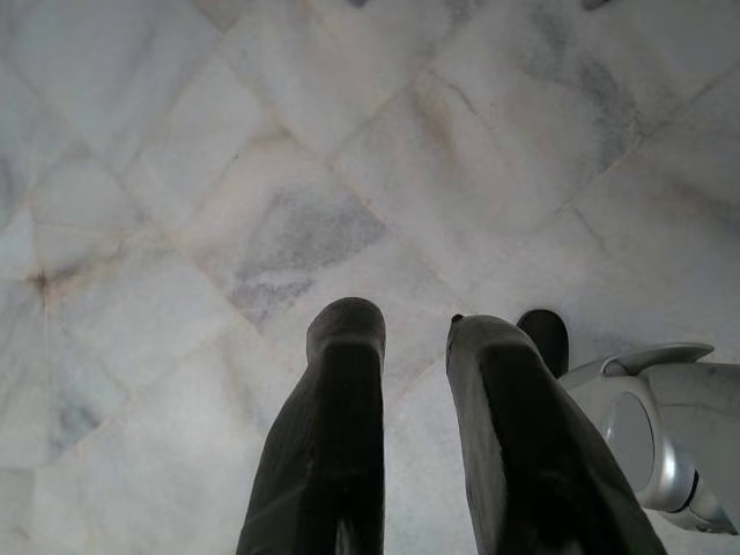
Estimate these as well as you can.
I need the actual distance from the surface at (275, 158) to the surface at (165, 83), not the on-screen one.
23.2 cm.

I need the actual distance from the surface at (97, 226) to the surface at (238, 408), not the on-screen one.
37.3 cm.

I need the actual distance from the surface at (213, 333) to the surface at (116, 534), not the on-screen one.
35.2 cm.

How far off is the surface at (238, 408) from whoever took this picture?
69.0 cm.

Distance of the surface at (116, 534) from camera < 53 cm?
No.

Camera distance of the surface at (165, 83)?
74.1 cm.

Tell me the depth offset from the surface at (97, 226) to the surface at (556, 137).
-13.6 cm.

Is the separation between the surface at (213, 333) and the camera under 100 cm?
Yes.

